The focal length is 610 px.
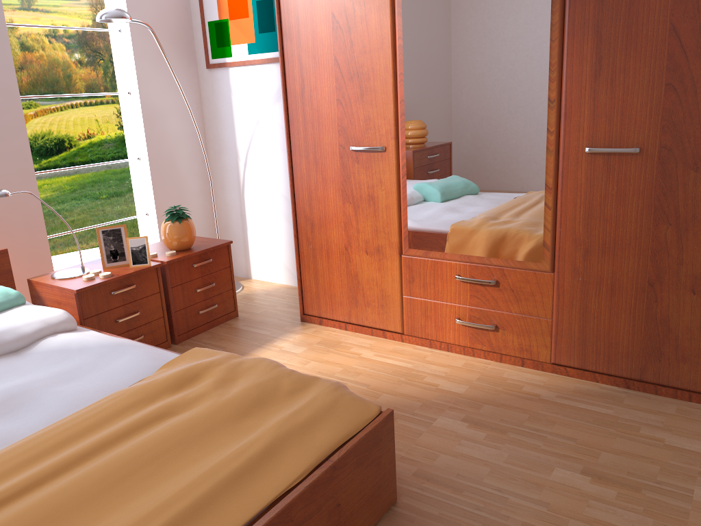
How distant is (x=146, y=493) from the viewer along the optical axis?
1.34 metres

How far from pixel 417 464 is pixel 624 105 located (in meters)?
1.39

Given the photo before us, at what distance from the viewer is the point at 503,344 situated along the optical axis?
2581 millimetres

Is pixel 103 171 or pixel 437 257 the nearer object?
pixel 437 257

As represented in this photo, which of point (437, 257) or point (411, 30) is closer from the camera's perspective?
point (411, 30)

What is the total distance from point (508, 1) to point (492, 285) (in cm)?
109

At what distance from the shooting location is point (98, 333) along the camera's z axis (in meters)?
2.36

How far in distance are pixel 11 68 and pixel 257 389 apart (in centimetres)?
217

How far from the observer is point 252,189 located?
12.4 ft

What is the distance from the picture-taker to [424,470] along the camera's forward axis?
1.90 meters

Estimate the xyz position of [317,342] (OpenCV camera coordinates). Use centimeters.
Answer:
(-16, 38, 291)

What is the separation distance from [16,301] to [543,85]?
2180mm

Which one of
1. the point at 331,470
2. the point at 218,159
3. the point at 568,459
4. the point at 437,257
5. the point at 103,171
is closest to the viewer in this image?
the point at 331,470

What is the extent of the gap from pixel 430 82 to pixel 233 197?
183 centimetres

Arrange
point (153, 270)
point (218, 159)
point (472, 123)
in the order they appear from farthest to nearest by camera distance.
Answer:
point (218, 159)
point (153, 270)
point (472, 123)

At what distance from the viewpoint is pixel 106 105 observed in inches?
201

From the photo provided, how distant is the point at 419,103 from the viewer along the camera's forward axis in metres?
2.50

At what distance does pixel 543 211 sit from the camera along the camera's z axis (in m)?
2.32

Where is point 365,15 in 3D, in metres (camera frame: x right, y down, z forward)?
(0.06, -1.04, 2.54)

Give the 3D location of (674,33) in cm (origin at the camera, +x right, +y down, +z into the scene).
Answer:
(104, -73, 195)

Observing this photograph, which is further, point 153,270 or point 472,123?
point 153,270

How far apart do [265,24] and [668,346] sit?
2595 millimetres

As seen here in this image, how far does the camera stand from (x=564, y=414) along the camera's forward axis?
2.17m
